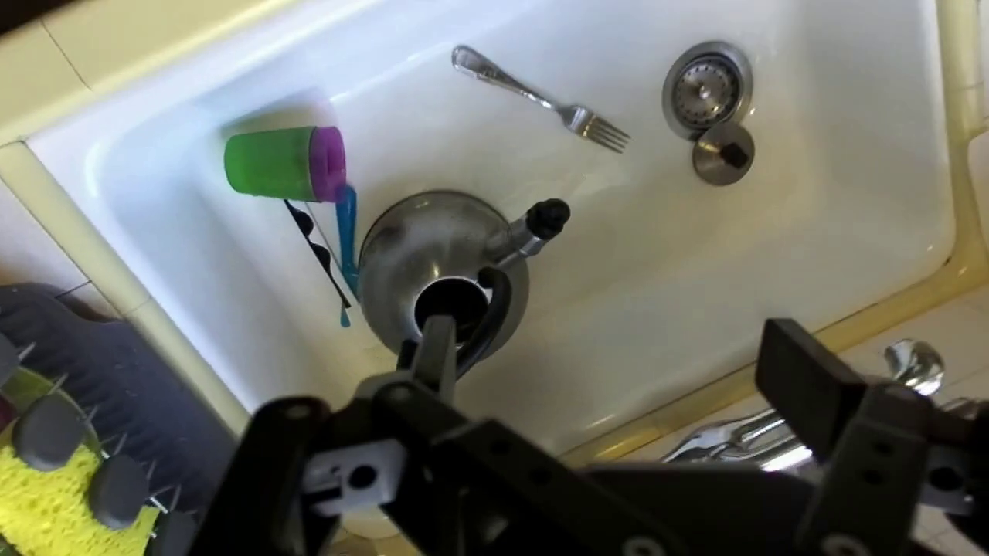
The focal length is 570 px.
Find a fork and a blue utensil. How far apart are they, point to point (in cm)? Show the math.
Fork: pixel (533, 97), depth ≈ 62.1 cm
Blue utensil: pixel (346, 231), depth ≈ 64.0 cm
Offset across the image ≈ 25.5 cm
Depth offset = 64.0 - 62.1 = 1.9 cm
Total distance = sqrt(offset across the image^2 + depth offset^2) = sqrt(25.5^2 + 1.9^2) = 25.6 cm
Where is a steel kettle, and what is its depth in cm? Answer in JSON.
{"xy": [402, 248], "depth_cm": 58.6}
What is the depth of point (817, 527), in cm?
7.3
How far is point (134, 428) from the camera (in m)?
0.46
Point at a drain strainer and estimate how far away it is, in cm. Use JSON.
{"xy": [705, 90], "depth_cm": 65.1}
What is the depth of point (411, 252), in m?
0.58
